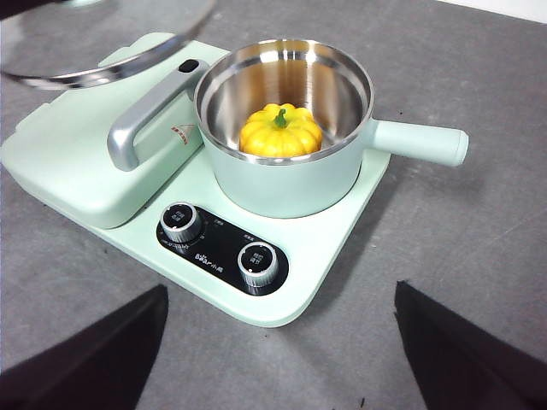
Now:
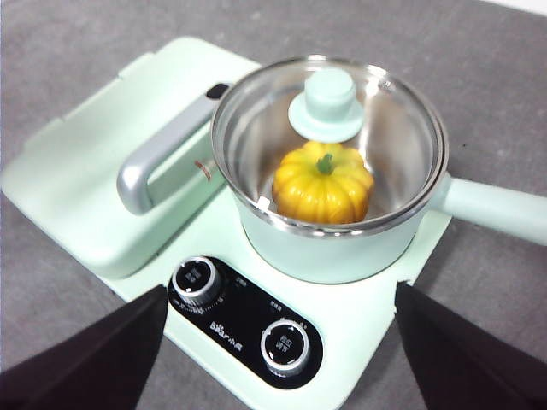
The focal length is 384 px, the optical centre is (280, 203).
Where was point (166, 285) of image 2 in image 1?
[154, 230]
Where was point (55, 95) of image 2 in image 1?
[36, 91]
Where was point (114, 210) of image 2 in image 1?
[105, 169]
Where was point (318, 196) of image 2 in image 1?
[277, 144]
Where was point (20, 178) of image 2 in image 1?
[18, 151]
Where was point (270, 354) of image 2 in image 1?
[245, 265]
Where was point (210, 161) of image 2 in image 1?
[186, 127]
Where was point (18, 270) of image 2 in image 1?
[15, 240]
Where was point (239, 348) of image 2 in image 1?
[220, 271]
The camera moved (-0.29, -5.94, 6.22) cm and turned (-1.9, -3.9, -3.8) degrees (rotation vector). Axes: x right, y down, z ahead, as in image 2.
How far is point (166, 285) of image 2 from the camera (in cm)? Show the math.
Same point in image 1: (154, 230)
Lens distortion: small
Corrected for the turn = (154, 230) rotated by (1.9, 3.9, 3.8) degrees = (181, 209)
Disparity in y = 209 − 285 = -76 px
Pixels from centre = 209 − 203 = 6 px
Depth = (focal length × move down − pixels from centre × move ahead) ÷ disparity = (384 × (-5.94) − 6 × 6.22) ÷ (-76) = (-2280.96 − 37.32) ÷ (-76) = -2318.28 ÷ (-76) = 30.5 cm
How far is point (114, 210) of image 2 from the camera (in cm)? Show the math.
Same point in image 1: (105, 169)
Lens distortion: small
Corrected for the turn = (105, 169) rotated by (1.9, 3.9, 3.8) degrees = (138, 147)
Disparity in y = 147 − 210 = -63 px
Pixels from centre = 147 − 203 = -56 px
Depth = (focal length × move down − pixels from centre × move ahead) ÷ disparity = (384 × (-5.94) − (-56) × 6.22) ÷ (-63) = (-2280.96 − (-348.32)) ÷ (-63) = -1932.64 ÷ (-63) = 30.7 cm
